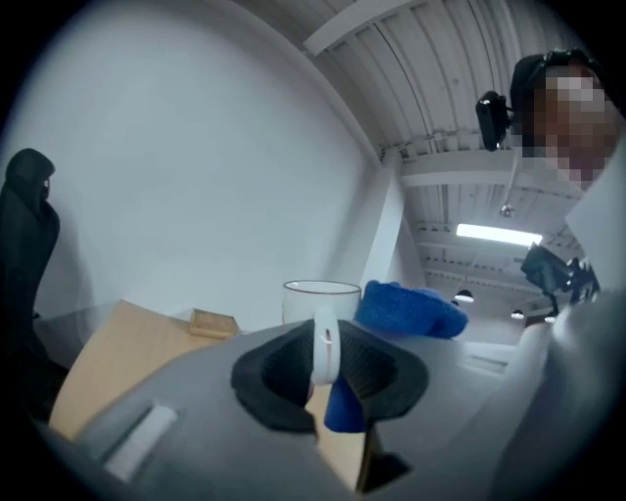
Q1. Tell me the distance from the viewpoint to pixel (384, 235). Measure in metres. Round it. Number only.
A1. 1.27

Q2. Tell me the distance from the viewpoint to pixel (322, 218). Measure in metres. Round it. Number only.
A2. 1.05

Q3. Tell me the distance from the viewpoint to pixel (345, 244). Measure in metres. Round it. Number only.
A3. 1.26

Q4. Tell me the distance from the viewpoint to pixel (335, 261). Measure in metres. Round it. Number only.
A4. 1.21

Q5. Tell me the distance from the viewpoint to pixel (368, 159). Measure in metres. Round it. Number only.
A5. 1.36

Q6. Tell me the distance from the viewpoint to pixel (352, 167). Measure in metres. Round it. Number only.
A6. 1.21

